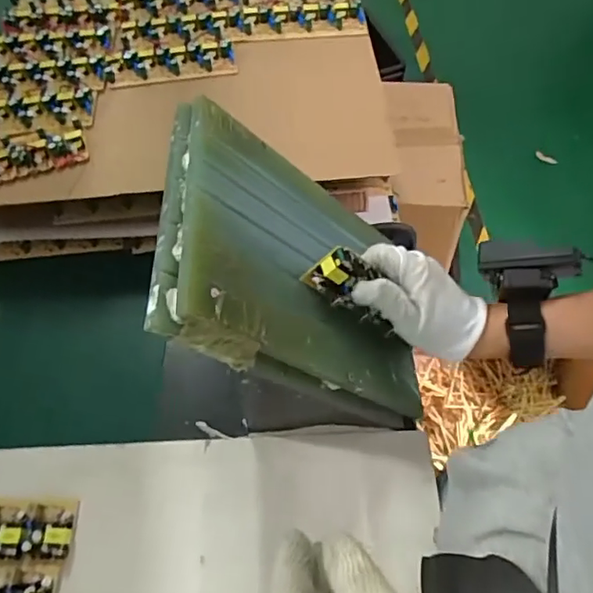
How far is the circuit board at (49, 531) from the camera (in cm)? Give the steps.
Endpoints: (54, 501), (54, 562)
Real size ≈ 4.6 cm
Apparent size = 562 − 501 = 61 px
Focal length ≈ 550 px
Distance = focal length × real size / apparent size = 550 × 4.6 / 61 = 41.5 cm
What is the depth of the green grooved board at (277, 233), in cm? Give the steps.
Endpoints: (182, 106), (418, 419)
Real size ≈ 29.6 cm
Apparent size = √((418 − 182)² + (419 − 106)²) = 392 px
Distance = focal length × real size / apparent size = 550 × 29.6 / 392 = 41.5 cm
